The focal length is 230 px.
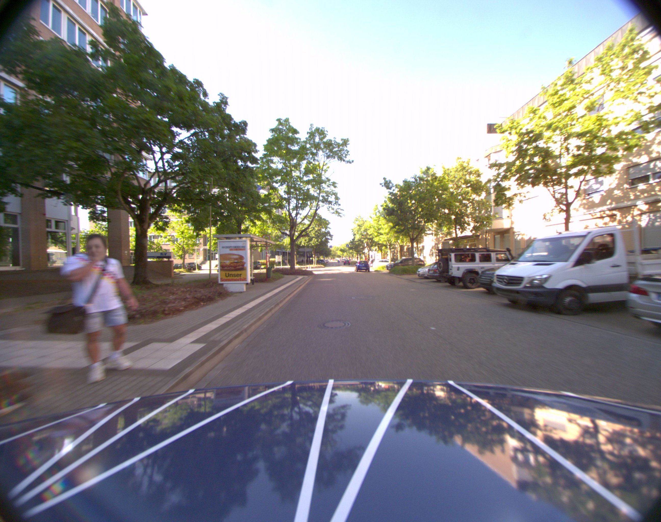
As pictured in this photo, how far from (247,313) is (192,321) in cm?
145

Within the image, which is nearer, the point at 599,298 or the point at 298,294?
the point at 599,298

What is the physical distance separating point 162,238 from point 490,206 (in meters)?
40.1

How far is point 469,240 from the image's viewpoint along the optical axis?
31.3m

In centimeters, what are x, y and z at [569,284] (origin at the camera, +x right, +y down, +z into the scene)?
(614, 53, 599)

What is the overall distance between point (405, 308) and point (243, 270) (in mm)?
6658

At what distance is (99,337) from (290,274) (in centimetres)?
1934

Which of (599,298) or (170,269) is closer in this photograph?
(599,298)

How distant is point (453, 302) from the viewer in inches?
347

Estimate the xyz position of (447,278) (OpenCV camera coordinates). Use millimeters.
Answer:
(6039, 768, 12082)

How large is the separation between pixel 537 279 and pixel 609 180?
16.5m

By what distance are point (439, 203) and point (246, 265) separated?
54.8 feet

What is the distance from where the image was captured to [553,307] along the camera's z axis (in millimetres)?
6113

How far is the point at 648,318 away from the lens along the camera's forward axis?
4333 mm

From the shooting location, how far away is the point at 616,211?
583 inches

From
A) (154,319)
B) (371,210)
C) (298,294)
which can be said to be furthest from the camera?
(371,210)

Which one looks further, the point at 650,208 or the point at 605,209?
the point at 605,209

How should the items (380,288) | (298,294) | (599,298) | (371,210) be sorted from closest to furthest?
(599,298) → (298,294) → (380,288) → (371,210)

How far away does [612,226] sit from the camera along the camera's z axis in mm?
15199

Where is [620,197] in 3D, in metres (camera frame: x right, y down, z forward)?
(18.19, -4.17, 14.63)

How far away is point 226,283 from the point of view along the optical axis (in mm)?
9909

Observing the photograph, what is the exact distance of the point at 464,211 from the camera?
25.2 m

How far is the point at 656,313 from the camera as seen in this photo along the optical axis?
426cm
